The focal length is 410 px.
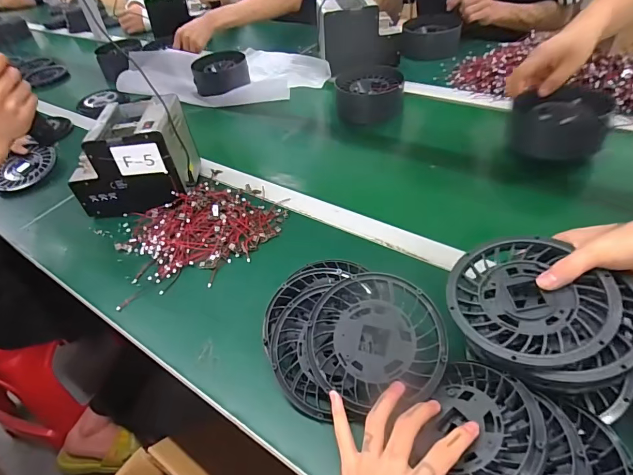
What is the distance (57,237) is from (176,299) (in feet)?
0.96

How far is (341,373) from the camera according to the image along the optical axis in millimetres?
405

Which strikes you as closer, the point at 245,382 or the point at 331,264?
the point at 245,382

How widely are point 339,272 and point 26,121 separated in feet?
1.71

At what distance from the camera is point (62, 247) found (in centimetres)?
65.2

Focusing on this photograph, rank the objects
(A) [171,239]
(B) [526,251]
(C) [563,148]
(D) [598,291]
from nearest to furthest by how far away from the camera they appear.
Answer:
(D) [598,291]
(B) [526,251]
(A) [171,239]
(C) [563,148]

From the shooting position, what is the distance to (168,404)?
1.20 meters

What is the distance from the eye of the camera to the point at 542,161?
0.71 meters

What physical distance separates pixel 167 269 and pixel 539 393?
468 mm

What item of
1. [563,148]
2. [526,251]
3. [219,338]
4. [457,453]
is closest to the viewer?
[457,453]

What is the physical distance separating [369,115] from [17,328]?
1.03 metres

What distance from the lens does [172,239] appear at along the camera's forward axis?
608 millimetres

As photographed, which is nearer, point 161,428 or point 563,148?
point 563,148

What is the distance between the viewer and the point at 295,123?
3.579 feet

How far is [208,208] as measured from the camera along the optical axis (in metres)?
0.65

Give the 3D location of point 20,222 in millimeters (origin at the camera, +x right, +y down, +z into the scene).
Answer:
(-567, -29, 741)

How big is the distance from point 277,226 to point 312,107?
54.1 cm

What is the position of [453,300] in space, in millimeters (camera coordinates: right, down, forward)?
(131, 61, 401)

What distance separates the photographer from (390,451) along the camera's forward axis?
13.22 inches

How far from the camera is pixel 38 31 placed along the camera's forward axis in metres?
1.99

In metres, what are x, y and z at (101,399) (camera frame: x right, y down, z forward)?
(-0.596, 0.448, 1.084)

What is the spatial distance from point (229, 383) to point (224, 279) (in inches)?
6.23

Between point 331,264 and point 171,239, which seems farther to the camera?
point 171,239
